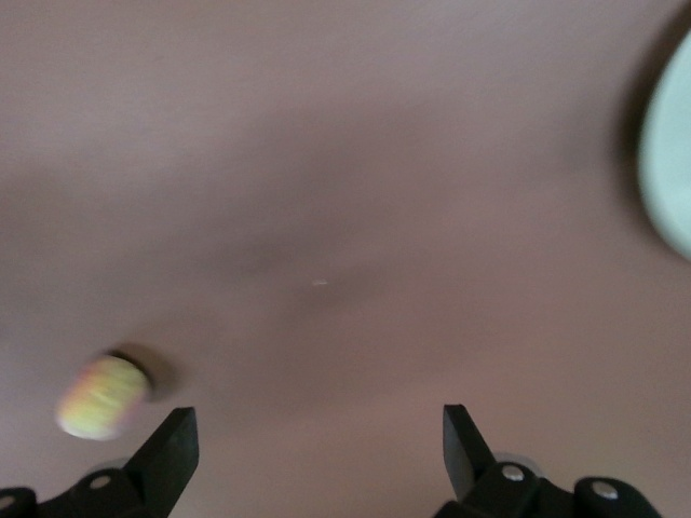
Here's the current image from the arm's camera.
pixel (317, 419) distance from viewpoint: 0.444m
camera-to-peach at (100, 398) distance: 0.377m
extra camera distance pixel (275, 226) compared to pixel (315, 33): 0.065m
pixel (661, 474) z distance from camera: 0.426m
